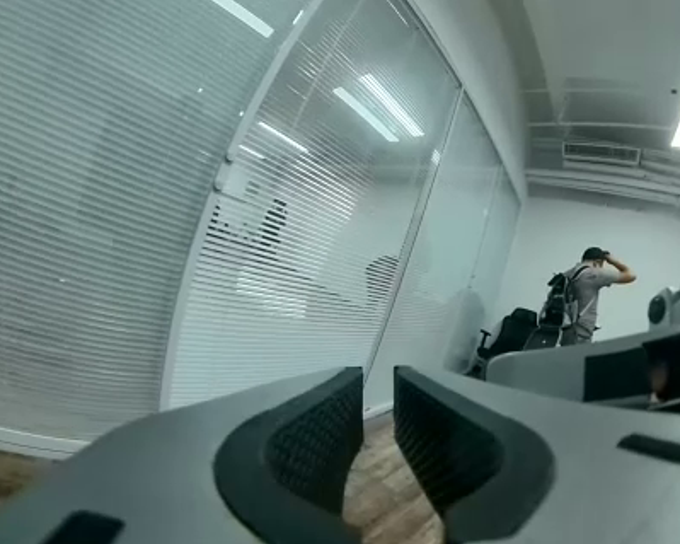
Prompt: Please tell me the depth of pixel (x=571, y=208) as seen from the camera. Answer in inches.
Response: Around 128.3 inches

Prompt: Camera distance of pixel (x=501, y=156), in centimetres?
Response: Around 249.0 centimetres

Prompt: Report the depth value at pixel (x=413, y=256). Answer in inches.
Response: Around 69.0 inches

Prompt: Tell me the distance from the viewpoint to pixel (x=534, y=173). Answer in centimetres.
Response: Around 337.9 centimetres

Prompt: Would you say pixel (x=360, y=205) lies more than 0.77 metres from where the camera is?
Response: Yes

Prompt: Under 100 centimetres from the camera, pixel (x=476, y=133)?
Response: No

